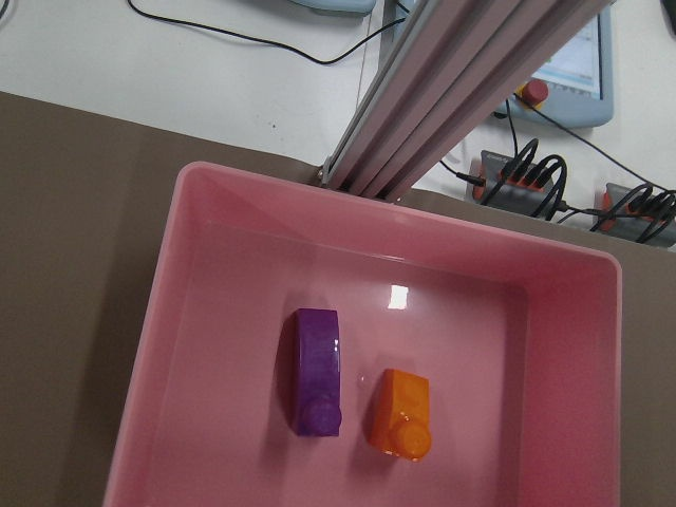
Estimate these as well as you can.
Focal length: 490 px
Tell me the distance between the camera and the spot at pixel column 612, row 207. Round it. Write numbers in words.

sixty-one centimetres

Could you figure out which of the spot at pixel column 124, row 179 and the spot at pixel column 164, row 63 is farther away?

the spot at pixel column 164, row 63

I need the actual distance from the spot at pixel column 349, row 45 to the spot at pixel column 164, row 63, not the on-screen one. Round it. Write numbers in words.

twenty-two centimetres

